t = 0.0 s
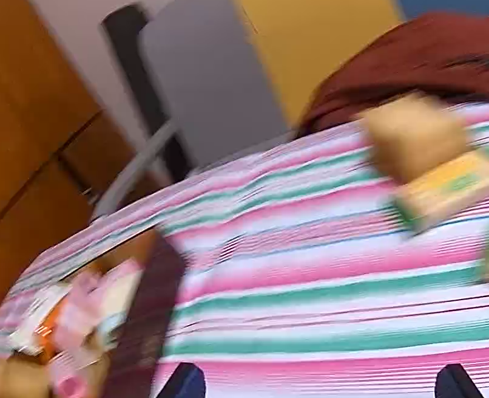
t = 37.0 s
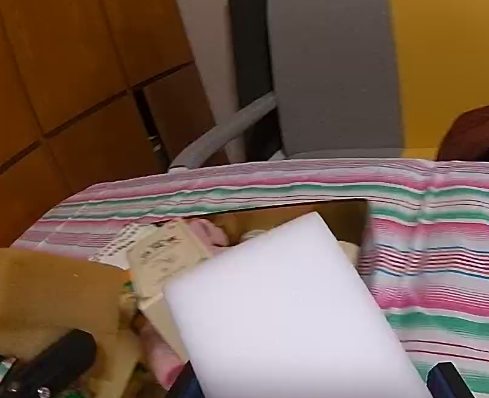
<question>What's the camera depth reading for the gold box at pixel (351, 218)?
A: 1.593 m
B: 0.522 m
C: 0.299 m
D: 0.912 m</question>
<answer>C: 0.299 m</answer>
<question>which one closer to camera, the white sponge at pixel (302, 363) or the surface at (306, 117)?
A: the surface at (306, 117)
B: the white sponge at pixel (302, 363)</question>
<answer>B: the white sponge at pixel (302, 363)</answer>
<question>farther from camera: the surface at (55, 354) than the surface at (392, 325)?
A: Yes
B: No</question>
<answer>B: No</answer>
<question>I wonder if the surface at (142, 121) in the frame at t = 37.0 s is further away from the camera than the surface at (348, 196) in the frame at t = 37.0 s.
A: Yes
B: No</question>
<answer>A: Yes</answer>
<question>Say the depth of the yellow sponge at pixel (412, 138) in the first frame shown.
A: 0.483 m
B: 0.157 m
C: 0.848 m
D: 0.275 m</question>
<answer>D: 0.275 m</answer>
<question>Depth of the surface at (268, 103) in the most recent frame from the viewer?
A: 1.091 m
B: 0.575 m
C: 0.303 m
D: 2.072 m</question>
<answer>A: 1.091 m</answer>
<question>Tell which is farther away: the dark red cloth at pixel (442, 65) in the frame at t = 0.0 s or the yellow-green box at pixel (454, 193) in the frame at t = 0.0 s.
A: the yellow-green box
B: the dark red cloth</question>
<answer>B: the dark red cloth</answer>
